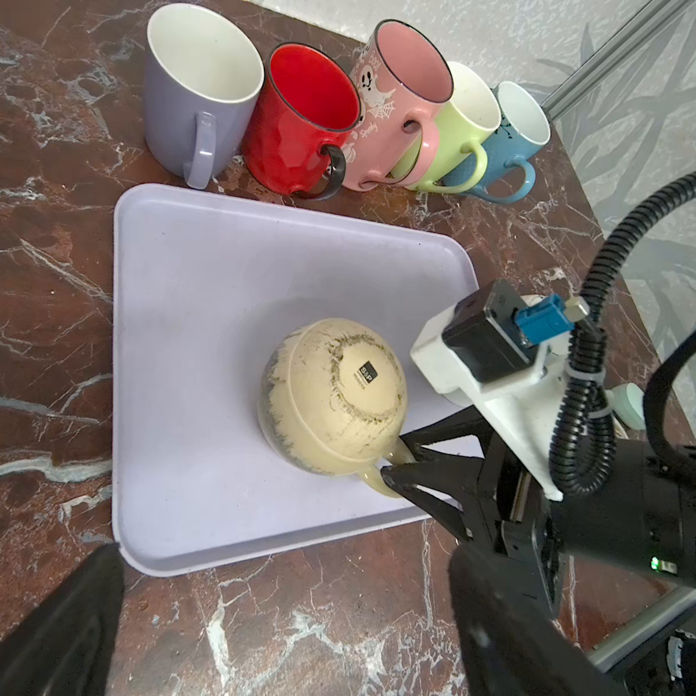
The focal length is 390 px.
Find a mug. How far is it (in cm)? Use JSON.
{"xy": [202, 56], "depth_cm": 31.7}
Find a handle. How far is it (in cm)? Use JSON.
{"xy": [198, 170], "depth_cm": 29.0}
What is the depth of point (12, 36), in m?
0.324
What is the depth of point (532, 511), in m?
0.175
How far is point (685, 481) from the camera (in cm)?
16.3
